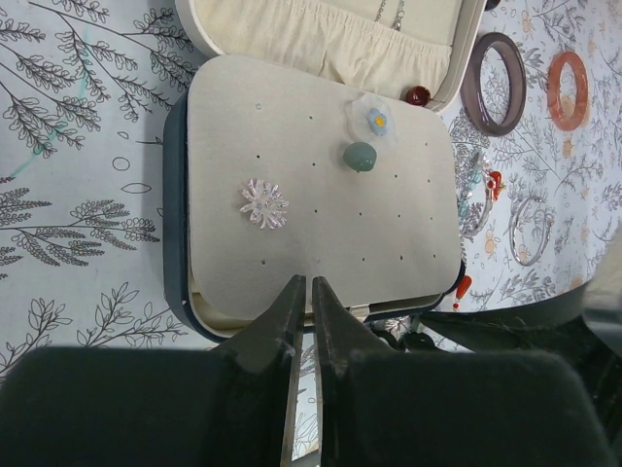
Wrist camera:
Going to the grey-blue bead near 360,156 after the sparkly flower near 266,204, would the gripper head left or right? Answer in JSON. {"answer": "right"}
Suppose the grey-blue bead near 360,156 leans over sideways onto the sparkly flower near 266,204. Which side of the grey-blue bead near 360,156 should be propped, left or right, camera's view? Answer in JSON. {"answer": "left"}
